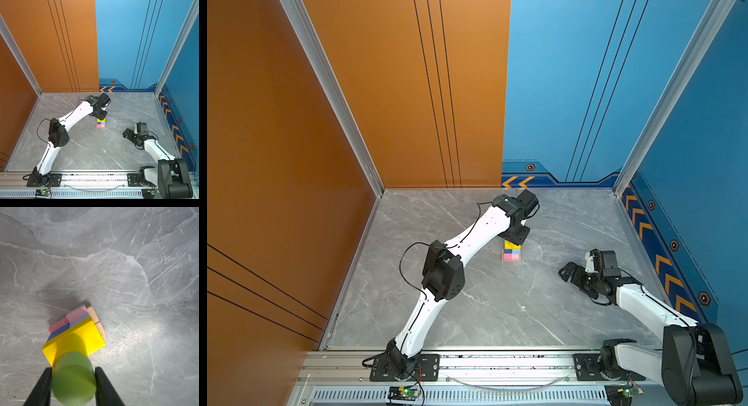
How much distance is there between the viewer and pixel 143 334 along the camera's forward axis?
0.22 m

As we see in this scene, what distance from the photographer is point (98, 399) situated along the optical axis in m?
0.09

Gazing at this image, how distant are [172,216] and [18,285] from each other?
24.2cm

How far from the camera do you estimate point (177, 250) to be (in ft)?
0.68

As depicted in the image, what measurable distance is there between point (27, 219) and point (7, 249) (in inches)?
2.01

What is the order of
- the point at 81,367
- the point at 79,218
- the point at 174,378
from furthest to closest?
1. the point at 174,378
2. the point at 79,218
3. the point at 81,367

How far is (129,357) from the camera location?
0.737 feet

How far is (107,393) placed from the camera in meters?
0.07

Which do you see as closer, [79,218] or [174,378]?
[79,218]

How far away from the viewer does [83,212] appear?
0.17 m

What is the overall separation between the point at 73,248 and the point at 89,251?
0.03 m

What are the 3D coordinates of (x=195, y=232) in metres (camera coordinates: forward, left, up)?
(0.207, -0.131, 0.098)

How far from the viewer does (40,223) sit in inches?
6.52

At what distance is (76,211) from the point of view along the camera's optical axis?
0.17 meters

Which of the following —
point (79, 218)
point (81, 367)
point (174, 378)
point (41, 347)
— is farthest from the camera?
point (174, 378)

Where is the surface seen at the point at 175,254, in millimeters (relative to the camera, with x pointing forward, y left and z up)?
(207, -106, 71)

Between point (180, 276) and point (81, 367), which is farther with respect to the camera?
point (180, 276)

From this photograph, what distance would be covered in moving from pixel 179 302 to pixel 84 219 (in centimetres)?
18.4

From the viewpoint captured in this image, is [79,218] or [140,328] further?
[140,328]

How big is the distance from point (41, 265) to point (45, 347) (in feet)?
0.38

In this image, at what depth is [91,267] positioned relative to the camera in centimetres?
18.9

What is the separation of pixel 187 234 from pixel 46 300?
0.22 m

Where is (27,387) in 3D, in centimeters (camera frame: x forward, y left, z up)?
(20.4, 12.8, -13.3)
